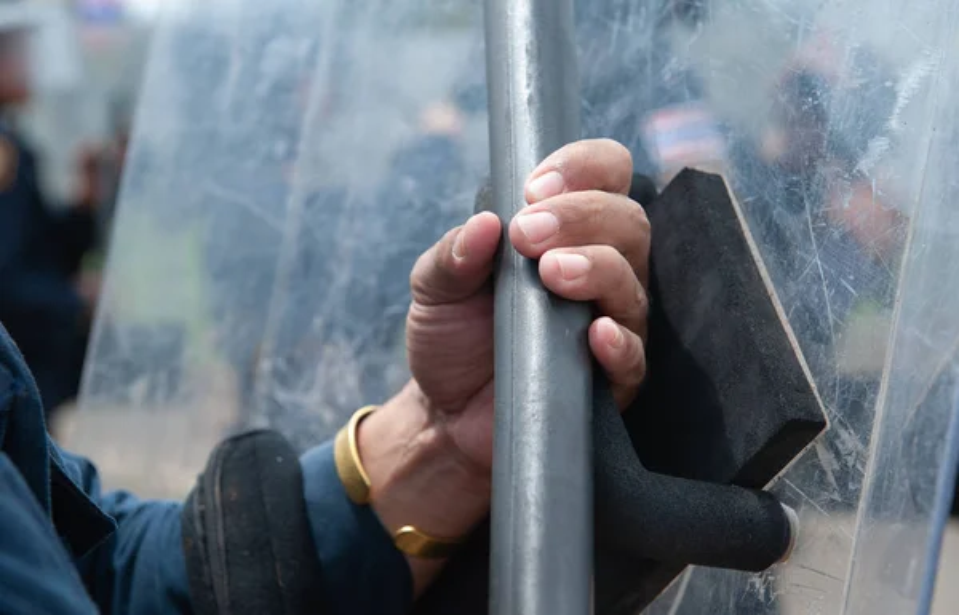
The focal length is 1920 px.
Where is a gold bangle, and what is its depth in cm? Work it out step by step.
Location: (362, 492)
Opposite edges: (336, 435), (432, 558)
Apparent size = √((432 − 336)² + (558 − 435)²) = 156 px
Real size ≈ 6.2 cm
Depth = focal length × real size / apparent size = 1920 × 6.2 / 156 = 76.3 cm
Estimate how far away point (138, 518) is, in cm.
76.6
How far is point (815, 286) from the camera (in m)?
0.59
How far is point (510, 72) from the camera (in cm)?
58.2
